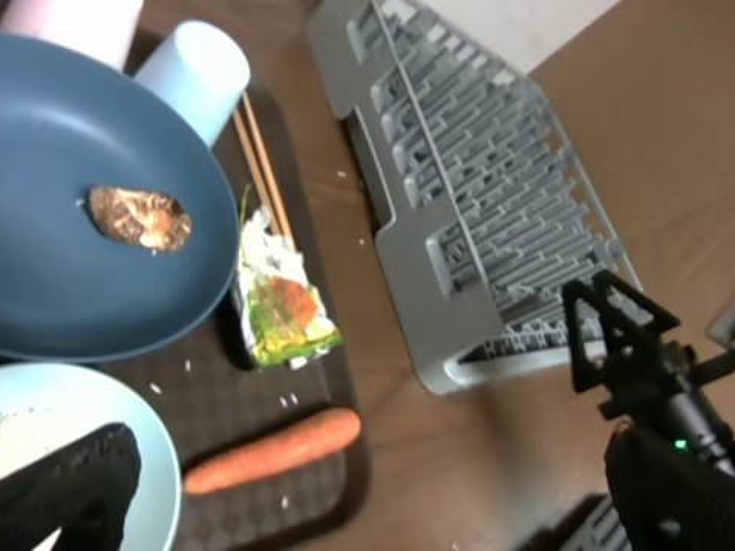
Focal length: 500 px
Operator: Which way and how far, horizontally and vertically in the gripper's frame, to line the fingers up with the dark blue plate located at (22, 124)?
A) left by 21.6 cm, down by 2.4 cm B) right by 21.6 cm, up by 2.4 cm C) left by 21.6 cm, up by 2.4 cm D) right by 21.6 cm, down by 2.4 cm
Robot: C
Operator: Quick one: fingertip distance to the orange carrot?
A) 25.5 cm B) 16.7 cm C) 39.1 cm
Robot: A
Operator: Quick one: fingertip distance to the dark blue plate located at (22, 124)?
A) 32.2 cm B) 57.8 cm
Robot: A
